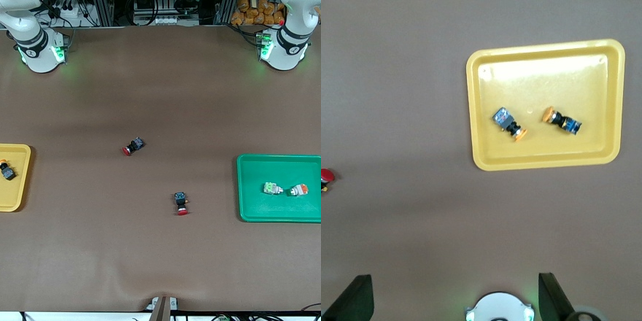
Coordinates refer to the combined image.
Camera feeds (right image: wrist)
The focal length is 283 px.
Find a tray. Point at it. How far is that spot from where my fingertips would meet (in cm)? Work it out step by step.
Where the fingertips would meet: at (455, 278), depth: about 16.4 cm
Tray: at (553, 150), depth: about 66.3 cm
Forward = object depth - fingertip depth = 66.3 - 16.4 = 49.9 cm
Right of the fingertips: about 19.6 cm
Down from the fingertips: about -12.2 cm
Straight-line distance = sqrt(forward^2 + right^2 + down^2) = sqrt(49.9^2 + 19.6^2 + (-12.2)^2) = 55.0 cm
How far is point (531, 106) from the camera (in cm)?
64.1
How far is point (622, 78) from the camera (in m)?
0.597
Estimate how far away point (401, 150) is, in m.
0.681
